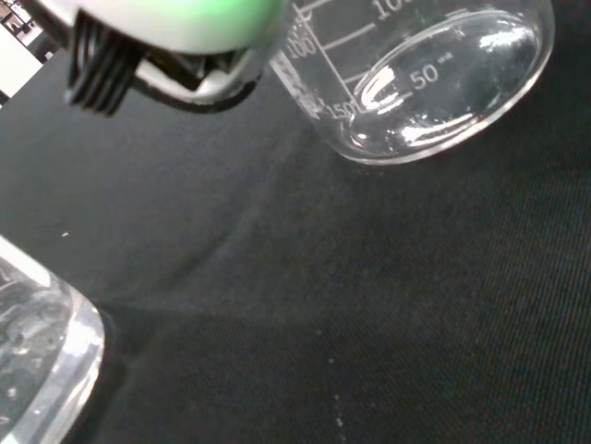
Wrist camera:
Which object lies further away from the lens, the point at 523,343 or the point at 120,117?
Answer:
point at 120,117
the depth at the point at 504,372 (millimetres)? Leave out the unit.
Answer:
89
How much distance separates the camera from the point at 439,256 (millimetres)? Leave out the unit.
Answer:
112
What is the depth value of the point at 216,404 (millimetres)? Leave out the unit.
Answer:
119
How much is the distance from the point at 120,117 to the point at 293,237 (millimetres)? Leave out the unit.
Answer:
194
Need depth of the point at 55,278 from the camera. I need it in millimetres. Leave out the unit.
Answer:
153
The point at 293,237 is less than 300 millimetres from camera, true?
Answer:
Yes
